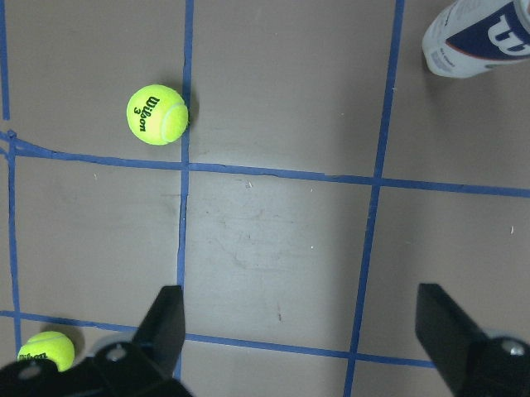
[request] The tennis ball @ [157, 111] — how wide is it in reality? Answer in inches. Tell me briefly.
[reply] The physical width of the tennis ball @ [157, 111] comes out to 2.5 in.
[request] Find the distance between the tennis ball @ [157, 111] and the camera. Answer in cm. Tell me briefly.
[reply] The distance from the camera to the tennis ball @ [157, 111] is 41.3 cm.
